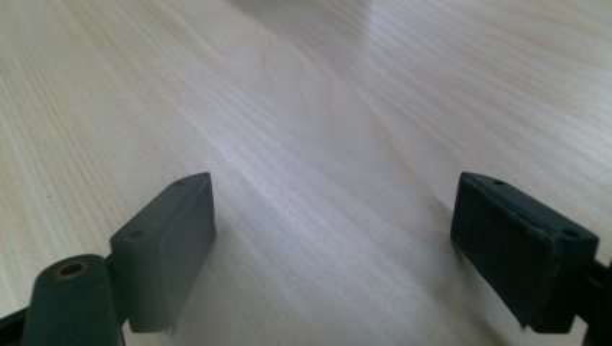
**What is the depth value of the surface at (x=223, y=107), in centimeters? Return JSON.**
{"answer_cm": 13.1}

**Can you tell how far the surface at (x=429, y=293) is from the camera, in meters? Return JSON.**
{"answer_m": 0.094}

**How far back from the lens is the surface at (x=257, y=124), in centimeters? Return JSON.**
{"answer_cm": 12.6}

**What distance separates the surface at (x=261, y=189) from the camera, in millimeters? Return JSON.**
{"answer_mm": 112}

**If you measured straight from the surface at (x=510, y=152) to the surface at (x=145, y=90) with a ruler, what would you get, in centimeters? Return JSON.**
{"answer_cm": 15.1}

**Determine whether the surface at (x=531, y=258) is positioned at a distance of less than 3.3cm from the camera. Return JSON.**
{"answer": false}

